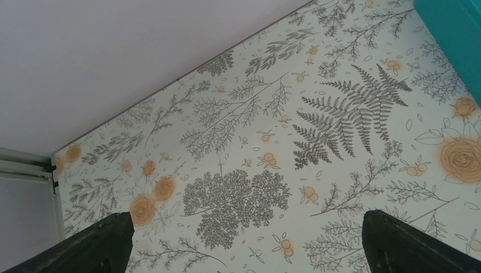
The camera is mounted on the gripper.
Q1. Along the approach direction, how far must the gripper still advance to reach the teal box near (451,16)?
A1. 8.1 inches

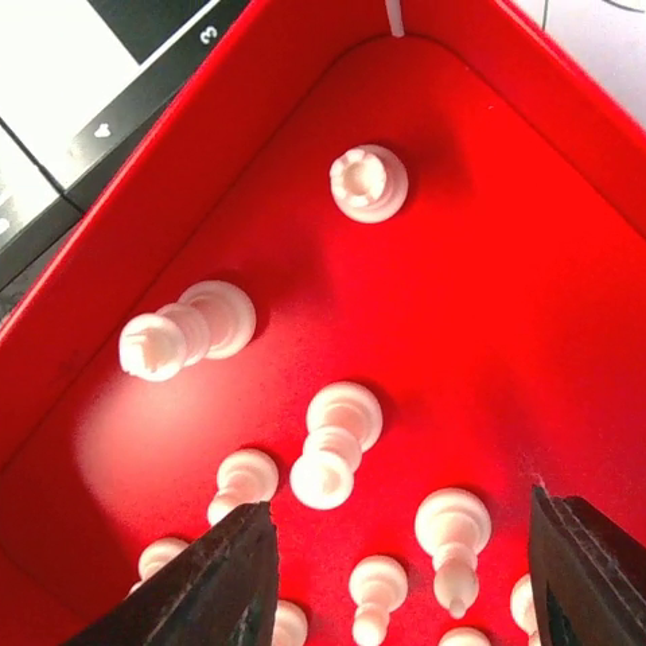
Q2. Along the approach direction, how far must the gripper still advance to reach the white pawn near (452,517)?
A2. 1.6 inches

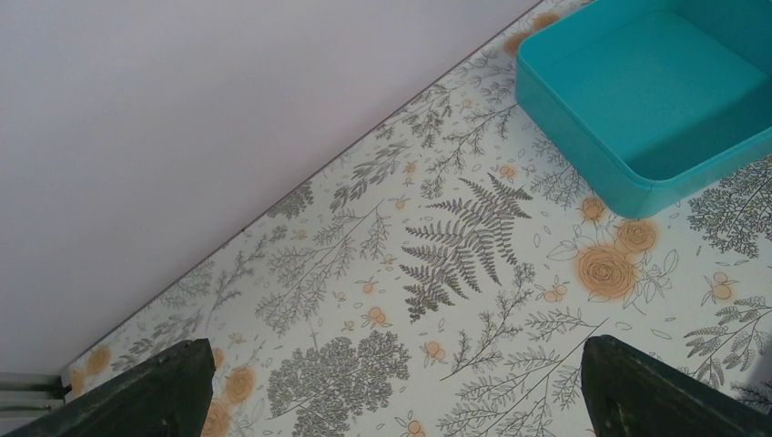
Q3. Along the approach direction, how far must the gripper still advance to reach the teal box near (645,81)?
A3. 12.8 inches

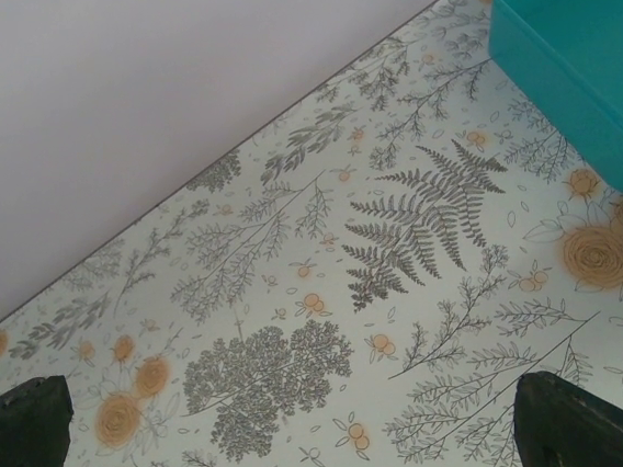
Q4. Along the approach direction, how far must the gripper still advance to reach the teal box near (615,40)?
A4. 12.9 inches

